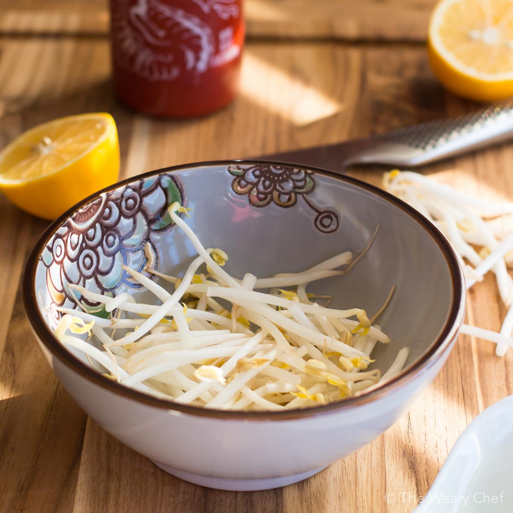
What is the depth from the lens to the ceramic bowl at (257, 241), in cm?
43.6
